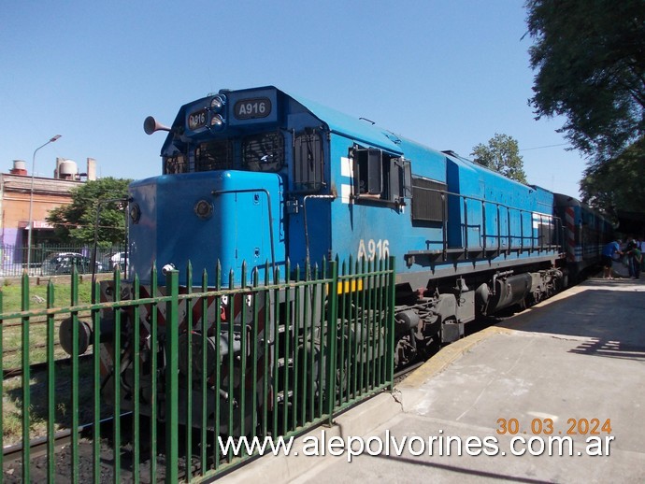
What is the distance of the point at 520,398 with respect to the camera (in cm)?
568

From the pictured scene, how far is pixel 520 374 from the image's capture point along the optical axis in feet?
21.5

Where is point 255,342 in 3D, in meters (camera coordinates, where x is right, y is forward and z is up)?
(-0.51, 3.86, -0.77)

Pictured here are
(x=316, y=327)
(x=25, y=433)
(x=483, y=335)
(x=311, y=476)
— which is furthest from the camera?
(x=483, y=335)

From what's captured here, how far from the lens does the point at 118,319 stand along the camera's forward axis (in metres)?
2.96

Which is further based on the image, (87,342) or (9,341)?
(9,341)

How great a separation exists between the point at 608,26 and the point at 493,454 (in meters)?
16.9

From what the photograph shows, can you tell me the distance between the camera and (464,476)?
13.0 ft

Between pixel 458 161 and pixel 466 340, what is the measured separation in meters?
3.45

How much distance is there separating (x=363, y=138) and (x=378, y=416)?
3233 millimetres

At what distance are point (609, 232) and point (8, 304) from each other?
32.3 metres

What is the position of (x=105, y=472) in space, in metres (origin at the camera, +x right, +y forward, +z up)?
(-1.85, 4.30, -1.96)

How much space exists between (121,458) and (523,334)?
700cm

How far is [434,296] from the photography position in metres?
8.16

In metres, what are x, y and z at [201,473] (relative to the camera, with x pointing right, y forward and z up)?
(-0.81, 3.38, -1.55)

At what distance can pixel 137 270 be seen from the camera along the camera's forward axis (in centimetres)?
582

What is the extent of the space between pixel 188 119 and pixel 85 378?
3871 millimetres

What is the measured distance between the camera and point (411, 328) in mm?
6988

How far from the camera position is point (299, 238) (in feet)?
18.8

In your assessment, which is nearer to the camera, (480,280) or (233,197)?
(233,197)

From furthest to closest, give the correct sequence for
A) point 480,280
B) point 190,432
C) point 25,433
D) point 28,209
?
point 28,209 > point 480,280 > point 190,432 > point 25,433

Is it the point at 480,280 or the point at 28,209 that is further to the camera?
the point at 28,209

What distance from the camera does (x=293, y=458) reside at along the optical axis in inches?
155
